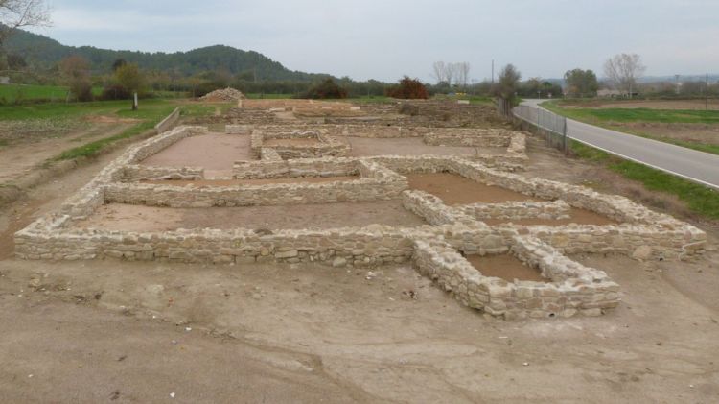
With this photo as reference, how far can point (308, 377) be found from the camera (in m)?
5.45

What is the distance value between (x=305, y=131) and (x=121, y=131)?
984 centimetres

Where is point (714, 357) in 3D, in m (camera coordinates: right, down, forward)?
(4.15, 1.81, 6.04)

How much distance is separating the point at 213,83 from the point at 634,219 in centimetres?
5406

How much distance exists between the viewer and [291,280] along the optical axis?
26.9 ft

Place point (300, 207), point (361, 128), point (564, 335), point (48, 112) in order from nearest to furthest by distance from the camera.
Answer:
point (564, 335) < point (300, 207) < point (361, 128) < point (48, 112)

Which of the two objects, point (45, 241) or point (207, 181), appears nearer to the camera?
point (45, 241)

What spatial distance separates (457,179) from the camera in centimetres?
1584

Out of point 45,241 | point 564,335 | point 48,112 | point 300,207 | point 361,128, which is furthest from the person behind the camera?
point 48,112

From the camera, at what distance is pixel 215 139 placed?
25.4 metres

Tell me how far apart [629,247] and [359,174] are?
856cm

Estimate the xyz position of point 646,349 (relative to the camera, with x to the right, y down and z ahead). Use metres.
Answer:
(3.44, 1.77, 6.21)

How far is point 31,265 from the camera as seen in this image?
8414 millimetres

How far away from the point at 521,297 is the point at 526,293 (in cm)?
9

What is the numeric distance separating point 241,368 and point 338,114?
32697mm

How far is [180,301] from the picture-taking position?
23.8 feet

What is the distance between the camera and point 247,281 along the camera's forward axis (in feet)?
26.3

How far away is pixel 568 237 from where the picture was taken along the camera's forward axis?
9.44 metres

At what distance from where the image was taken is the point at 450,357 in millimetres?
5953

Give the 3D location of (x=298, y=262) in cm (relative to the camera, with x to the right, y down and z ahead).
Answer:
(-104, 103, 884)

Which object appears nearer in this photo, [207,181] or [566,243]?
[566,243]

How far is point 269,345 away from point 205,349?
0.73m

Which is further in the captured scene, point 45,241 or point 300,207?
point 300,207
